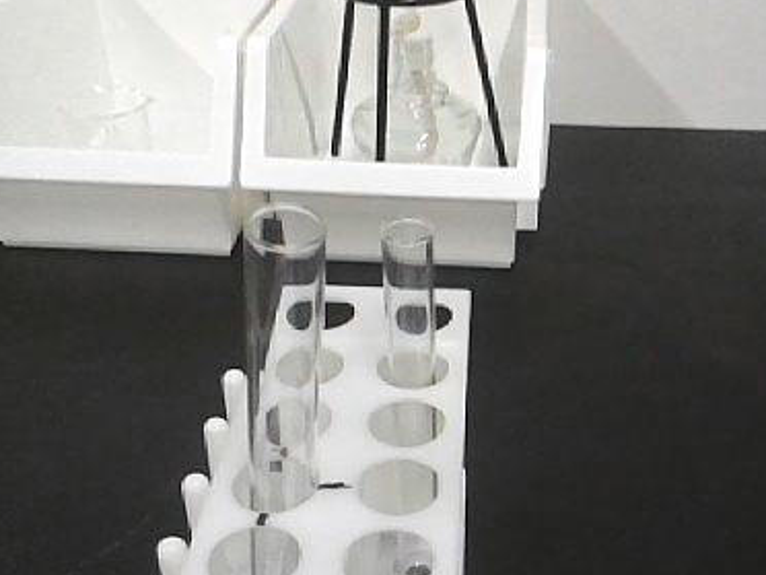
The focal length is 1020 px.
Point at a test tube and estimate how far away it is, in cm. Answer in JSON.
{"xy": [281, 233], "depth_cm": 23.0}
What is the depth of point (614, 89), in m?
0.73
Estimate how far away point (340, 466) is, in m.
0.29
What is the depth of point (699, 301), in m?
0.55
